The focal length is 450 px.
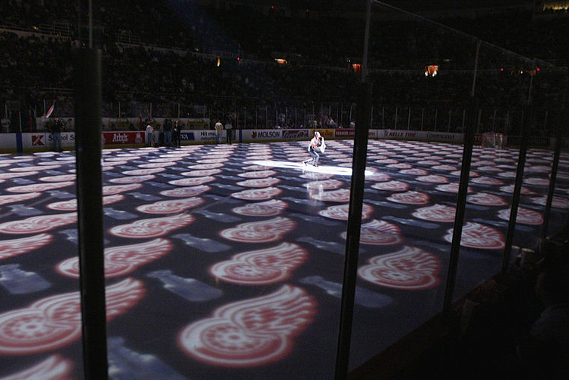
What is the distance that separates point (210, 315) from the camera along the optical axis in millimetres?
3576

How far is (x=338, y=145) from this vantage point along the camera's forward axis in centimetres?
2428

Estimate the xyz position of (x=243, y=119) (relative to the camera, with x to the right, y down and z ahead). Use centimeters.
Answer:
(-217, -367, 2328)

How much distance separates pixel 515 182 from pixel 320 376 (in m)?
2.76

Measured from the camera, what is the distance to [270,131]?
2478 centimetres

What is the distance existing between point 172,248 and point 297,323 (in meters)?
2.33

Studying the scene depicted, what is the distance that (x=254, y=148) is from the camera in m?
20.3

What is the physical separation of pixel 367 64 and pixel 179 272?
3.23 m

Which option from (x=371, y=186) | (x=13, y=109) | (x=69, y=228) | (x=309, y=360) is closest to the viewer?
(x=309, y=360)

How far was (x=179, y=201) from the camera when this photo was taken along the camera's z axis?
26.8 feet

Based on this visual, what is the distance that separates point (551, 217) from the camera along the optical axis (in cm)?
636

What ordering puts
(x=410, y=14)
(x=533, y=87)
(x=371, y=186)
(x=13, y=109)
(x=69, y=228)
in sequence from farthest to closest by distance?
(x=13, y=109)
(x=371, y=186)
(x=69, y=228)
(x=533, y=87)
(x=410, y=14)

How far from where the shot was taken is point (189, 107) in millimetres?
21265

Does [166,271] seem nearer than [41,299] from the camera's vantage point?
No

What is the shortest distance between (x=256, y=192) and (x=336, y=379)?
280 inches

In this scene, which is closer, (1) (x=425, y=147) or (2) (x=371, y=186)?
(2) (x=371, y=186)

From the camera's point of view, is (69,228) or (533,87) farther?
(69,228)

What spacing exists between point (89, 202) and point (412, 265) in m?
4.45

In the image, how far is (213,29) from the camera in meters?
8.28

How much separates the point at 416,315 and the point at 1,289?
12.1ft

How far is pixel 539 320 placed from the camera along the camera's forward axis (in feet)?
8.86

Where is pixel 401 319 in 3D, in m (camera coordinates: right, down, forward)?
(0.93, 1.04, 3.66)

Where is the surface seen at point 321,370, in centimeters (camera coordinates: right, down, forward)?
(24, 116, 288)
